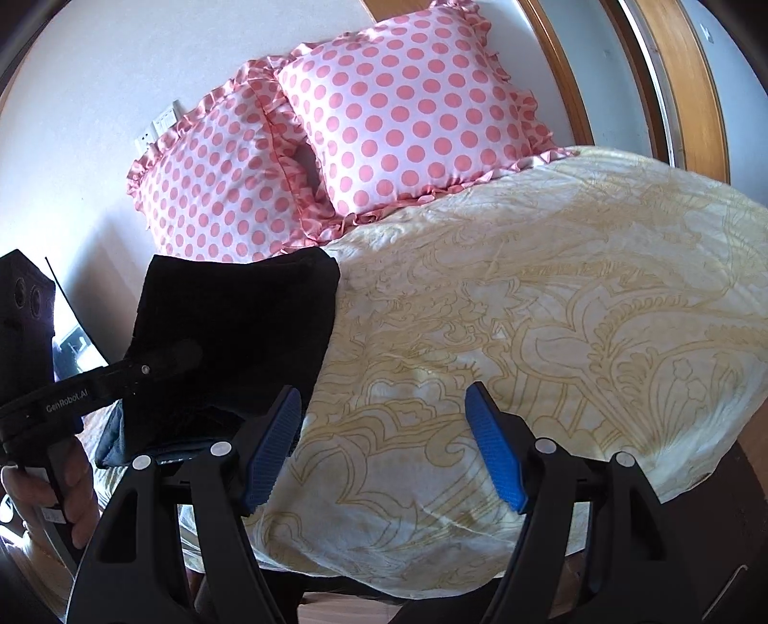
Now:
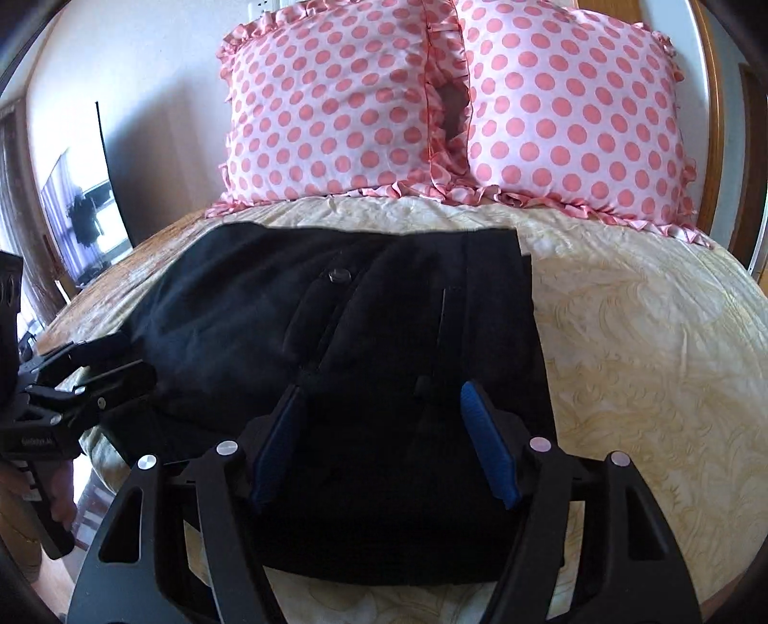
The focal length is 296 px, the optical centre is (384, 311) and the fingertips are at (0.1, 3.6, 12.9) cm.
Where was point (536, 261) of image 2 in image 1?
[368, 257]
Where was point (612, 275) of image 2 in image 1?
[434, 234]
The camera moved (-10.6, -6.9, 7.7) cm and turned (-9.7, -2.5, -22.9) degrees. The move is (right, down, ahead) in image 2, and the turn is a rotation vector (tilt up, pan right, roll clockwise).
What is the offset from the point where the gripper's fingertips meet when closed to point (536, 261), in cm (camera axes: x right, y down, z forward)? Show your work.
In image 1: (368, 257)
Lens distortion: too large to triangulate
Depth ≈ 24.2 cm
Right of the camera ≈ 14.0 cm
Down from the camera ≈ -4.6 cm
Offset = (right, down, depth) − fingertips = (14.0, -4.6, 24.2) − (0.1, 3.6, 12.9) = (13.9, -8.2, 11.3) cm
Is that point where the fingertips would close? no
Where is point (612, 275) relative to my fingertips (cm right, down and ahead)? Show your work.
In image 1: (434, 234)
Lens distortion: too large to triangulate
Depth ≈ 21.4 cm
Right of the camera ≈ 21.3 cm
Down from the camera ≈ -3.4 cm
Offset = (right, down, depth) − fingertips = (21.3, -3.4, 21.4) − (0.1, 3.6, 12.9) = (21.2, -7.0, 8.5) cm
Is that point where the fingertips would close? no
